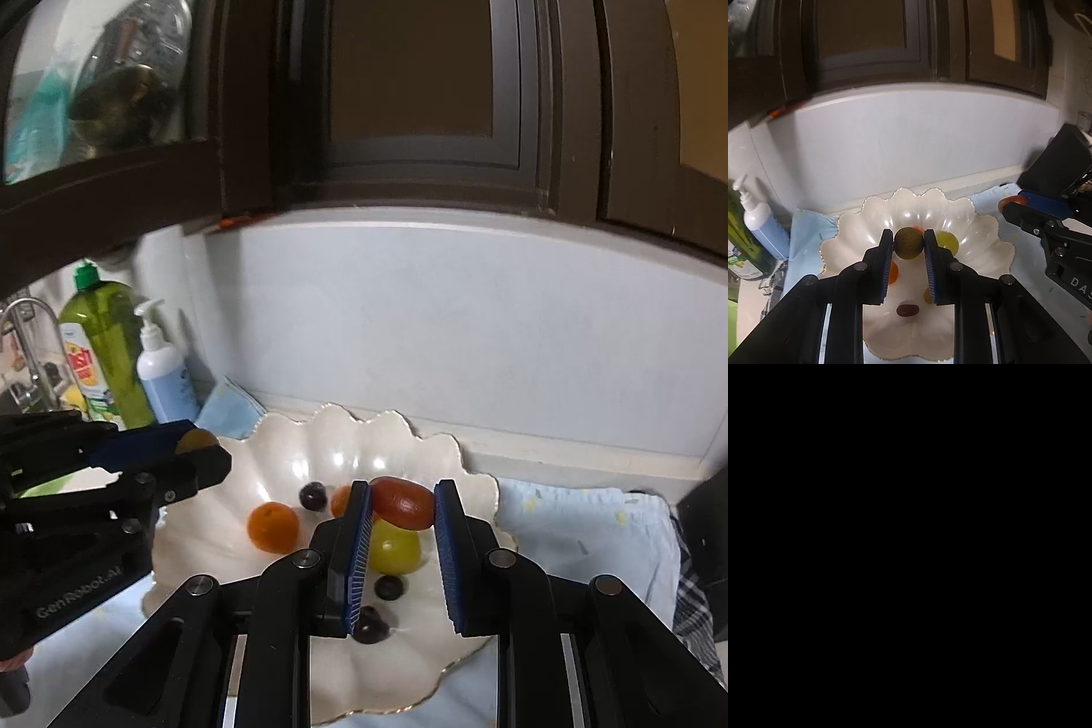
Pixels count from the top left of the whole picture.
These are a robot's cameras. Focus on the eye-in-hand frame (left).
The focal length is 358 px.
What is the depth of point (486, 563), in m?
0.072
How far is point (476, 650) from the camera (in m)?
0.160
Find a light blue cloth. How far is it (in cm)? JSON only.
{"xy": [583, 529], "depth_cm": 28.5}
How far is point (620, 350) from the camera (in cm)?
26.2
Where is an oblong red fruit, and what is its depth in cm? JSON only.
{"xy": [403, 503], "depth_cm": 11.5}
